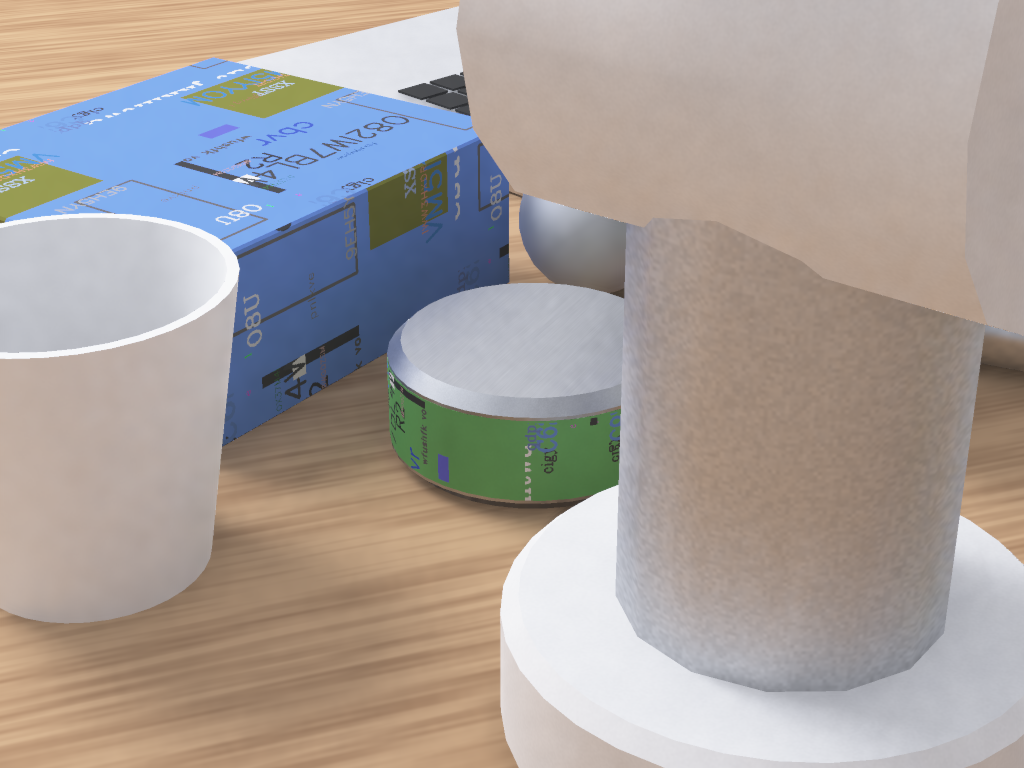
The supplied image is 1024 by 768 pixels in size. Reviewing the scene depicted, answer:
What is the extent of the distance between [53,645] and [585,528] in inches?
5.33

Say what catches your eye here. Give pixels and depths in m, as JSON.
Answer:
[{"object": "can", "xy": [511, 394], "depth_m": 0.473}]

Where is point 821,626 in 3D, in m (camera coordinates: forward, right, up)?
(0.349, 0.062, -0.049)

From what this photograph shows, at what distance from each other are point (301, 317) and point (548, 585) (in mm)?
172

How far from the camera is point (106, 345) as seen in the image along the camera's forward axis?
0.396 meters

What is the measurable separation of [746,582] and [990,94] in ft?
0.387

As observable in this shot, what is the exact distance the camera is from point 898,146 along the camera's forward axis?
0.905 feet

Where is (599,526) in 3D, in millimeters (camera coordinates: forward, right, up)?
(413, 21, -34)

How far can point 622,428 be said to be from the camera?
0.366 meters

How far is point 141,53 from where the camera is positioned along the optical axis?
0.882 meters

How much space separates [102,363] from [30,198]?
0.159 m

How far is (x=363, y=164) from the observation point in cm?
56.2

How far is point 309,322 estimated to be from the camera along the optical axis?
53.6 cm

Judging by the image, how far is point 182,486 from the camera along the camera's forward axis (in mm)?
432

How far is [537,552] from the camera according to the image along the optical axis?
403 millimetres

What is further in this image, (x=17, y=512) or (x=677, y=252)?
(x=17, y=512)

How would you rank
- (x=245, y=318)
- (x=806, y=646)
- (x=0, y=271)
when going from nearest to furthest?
(x=806, y=646)
(x=0, y=271)
(x=245, y=318)

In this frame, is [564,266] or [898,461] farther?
[564,266]
